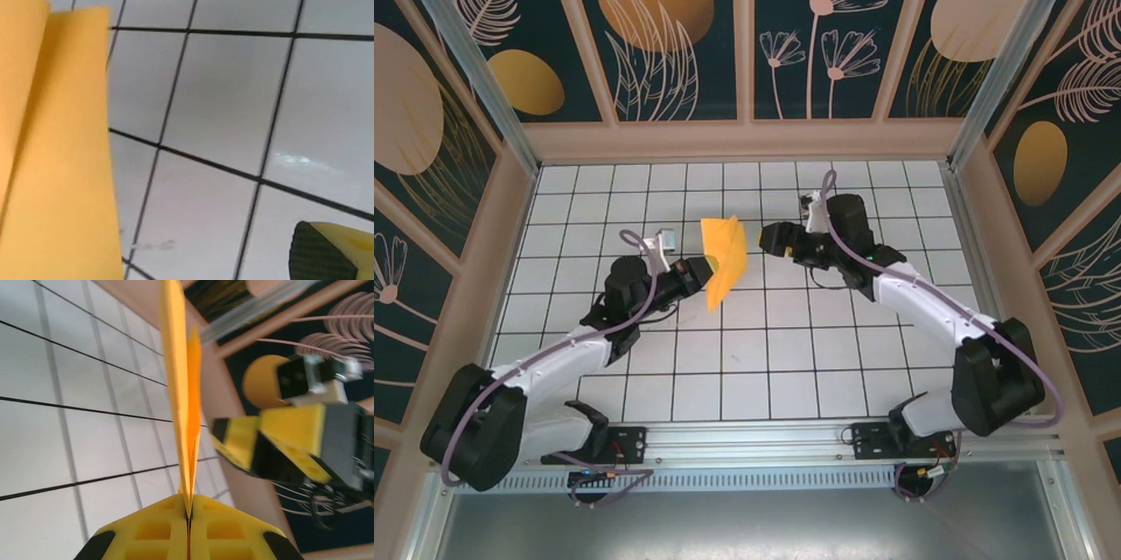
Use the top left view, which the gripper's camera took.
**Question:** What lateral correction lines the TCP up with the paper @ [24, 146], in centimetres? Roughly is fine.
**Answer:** 4 to the left

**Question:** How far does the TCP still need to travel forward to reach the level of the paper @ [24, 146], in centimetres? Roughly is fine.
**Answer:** 6

